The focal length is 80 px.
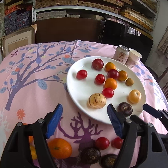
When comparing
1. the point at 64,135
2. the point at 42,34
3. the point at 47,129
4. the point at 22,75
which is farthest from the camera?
the point at 42,34

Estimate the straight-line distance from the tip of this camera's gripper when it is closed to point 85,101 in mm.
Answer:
62

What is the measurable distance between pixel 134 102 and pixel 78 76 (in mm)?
182

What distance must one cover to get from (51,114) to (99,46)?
45.8 centimetres

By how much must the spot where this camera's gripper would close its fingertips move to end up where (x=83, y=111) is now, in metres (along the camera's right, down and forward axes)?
(-0.001, 0.016, 0.018)

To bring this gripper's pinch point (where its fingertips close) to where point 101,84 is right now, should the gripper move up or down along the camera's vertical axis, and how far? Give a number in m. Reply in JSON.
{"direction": "up", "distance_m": 0.035}

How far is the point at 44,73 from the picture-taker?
245 mm

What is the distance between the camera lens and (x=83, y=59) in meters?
0.267

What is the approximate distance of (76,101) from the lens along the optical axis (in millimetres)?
162

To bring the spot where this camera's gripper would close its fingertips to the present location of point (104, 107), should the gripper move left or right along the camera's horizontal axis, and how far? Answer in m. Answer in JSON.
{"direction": "right", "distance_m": 0.050}

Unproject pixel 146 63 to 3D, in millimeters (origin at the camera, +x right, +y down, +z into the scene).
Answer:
(1218, -398, 1159)

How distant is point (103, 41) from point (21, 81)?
0.988m

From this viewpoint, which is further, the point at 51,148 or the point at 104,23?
the point at 104,23

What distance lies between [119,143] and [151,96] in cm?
23.9

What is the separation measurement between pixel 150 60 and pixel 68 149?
170.3 centimetres

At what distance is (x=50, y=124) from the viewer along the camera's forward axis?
2.76 inches

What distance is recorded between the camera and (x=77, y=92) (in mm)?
199

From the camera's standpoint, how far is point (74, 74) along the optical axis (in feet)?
0.756

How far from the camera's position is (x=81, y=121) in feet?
0.546

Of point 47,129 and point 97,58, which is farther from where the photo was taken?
point 97,58

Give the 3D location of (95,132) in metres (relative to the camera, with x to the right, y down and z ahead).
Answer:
(0.025, 0.107, 0.153)

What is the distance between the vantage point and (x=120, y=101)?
0.207m

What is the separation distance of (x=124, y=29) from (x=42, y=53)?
3.315ft

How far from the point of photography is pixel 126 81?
0.247 metres

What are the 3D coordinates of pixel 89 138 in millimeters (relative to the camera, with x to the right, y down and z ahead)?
(12, 118, 142)

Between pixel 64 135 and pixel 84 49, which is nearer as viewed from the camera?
pixel 64 135

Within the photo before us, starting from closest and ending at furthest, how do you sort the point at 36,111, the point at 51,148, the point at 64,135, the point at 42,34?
the point at 51,148, the point at 64,135, the point at 36,111, the point at 42,34
